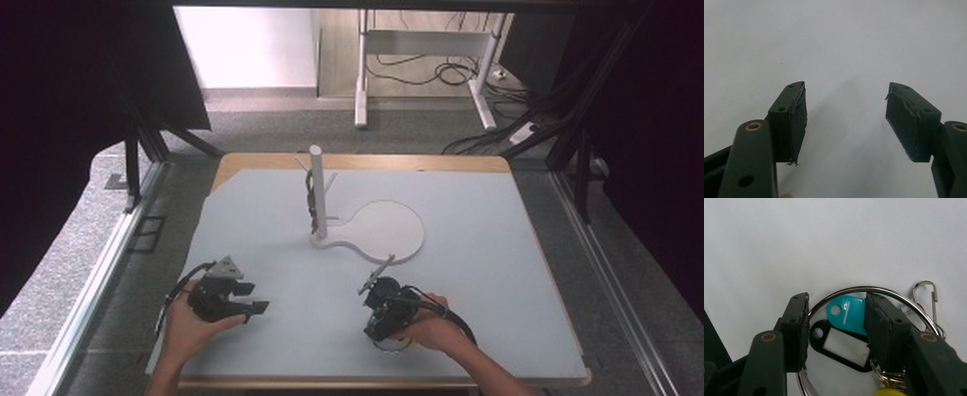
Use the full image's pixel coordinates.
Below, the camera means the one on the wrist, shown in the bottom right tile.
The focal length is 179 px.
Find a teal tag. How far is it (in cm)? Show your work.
Position in the image: (850, 316)
Edges: (846, 294), (846, 330)
Size in the image = 330 - 294 = 36 px
True size ≈ 2.3 cm
Distance from the camera = focal length × true size / size in the image = 179 × 2.3 / 36 = 11.4 cm
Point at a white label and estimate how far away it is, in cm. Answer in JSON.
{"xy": [841, 347], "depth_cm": 11.9}
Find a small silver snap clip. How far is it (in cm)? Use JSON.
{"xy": [934, 297], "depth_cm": 11.2}
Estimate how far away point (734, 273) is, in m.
0.131
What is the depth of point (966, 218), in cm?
11.0
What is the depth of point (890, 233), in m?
0.116
